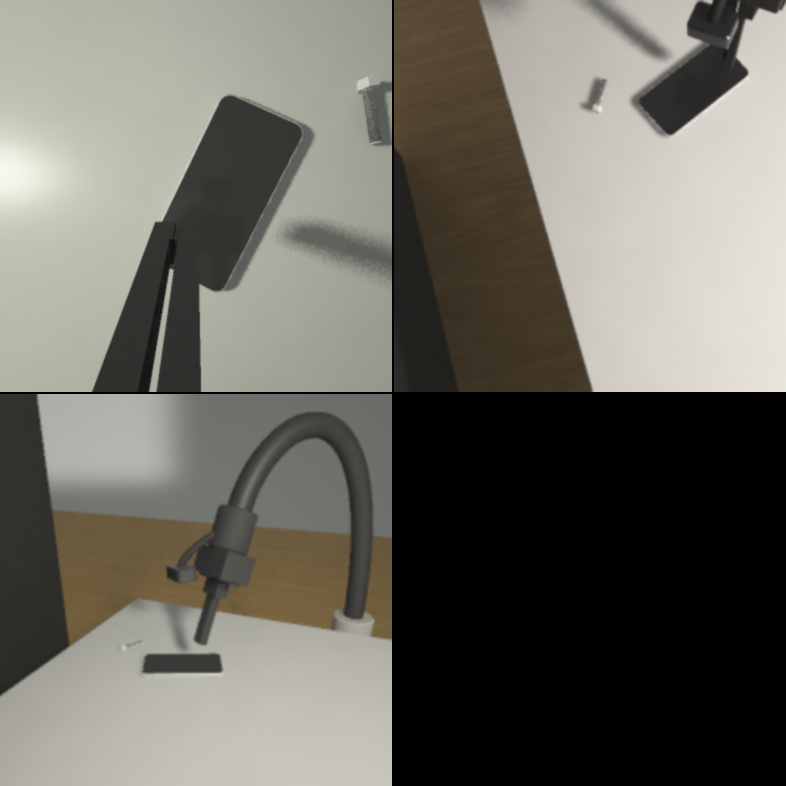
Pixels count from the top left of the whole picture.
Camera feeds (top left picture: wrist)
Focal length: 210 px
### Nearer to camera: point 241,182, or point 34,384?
Point 241,182.

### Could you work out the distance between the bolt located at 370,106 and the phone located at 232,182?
0.114 meters.

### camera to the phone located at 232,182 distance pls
0.164 meters.

